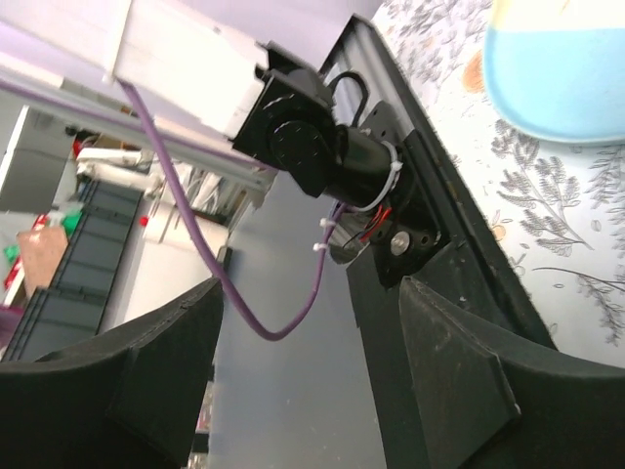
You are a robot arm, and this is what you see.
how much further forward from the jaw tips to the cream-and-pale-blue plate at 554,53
156 mm
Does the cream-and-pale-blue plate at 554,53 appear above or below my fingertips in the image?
above
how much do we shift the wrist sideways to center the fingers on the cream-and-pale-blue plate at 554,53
right by 149 mm
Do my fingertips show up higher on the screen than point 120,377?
yes
